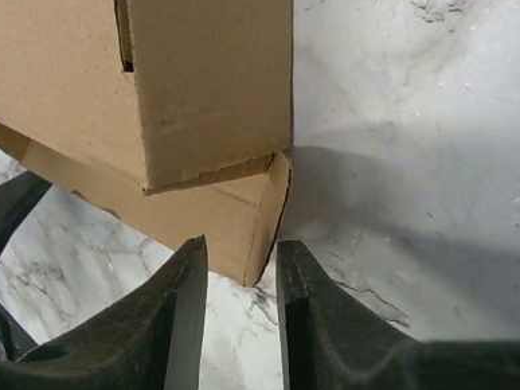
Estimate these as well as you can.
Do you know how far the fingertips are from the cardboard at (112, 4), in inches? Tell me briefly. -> About 2.8 inches straight-line.
